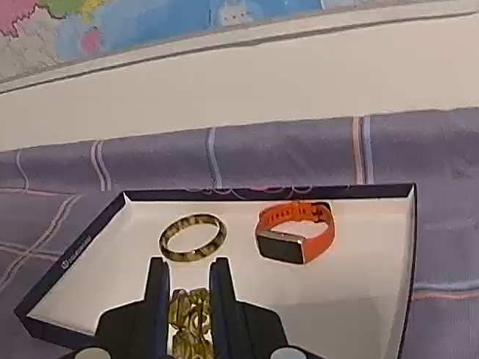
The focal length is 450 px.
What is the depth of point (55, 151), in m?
0.644
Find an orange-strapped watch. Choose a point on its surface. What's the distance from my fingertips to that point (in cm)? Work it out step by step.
Where the fingertips would meet: pixel (189, 283), depth ≈ 12.9 cm
Orange-strapped watch: pixel (282, 246), depth ≈ 34.4 cm
Ahead = object depth - fingertip depth = 34.4 - 12.9 = 21.5 cm
Right of the fingertips ≈ 7.5 cm
Down from the fingertips ≈ 3.3 cm
Total distance = sqrt(ahead^2 + right^2 + down^2) = sqrt(21.5^2 + 7.5^2 + 3.3^2) = 23.0 cm
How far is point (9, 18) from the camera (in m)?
0.575
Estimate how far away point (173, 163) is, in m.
0.544
